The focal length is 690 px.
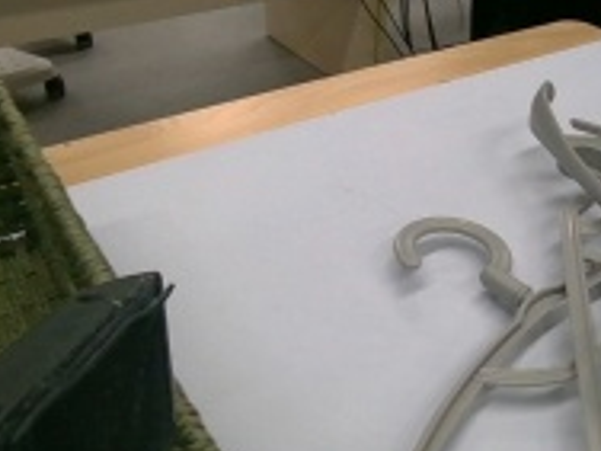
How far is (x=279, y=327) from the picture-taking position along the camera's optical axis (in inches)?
13.41

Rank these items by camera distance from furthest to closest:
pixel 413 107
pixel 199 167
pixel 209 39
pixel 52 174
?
pixel 209 39 > pixel 413 107 > pixel 199 167 > pixel 52 174

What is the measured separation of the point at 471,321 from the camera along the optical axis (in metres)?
0.34

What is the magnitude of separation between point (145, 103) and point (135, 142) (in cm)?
134.8

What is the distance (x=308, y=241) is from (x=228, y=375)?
0.354 ft

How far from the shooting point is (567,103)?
21.44 inches

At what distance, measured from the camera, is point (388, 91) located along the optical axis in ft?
1.90

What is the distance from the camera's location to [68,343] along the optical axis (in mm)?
76

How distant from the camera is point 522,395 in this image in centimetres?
30.1

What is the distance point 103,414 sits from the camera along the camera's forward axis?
0.08 metres

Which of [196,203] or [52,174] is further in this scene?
[196,203]

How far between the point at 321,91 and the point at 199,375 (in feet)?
1.06

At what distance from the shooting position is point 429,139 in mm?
494

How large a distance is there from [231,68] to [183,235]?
164.2 cm

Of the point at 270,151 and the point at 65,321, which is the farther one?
the point at 270,151

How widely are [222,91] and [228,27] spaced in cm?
46.6

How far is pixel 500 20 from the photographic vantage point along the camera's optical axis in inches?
57.02

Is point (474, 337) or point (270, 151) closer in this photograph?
point (474, 337)

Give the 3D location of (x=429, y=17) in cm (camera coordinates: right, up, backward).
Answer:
(39.2, 62.1, -207.3)

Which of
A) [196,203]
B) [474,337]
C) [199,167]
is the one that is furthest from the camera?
[199,167]

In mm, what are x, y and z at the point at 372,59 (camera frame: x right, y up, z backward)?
(193, 433, -1827)

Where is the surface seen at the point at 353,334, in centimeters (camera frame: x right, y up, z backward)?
(2.7, -5.3, -33.6)

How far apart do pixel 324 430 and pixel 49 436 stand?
0.23m
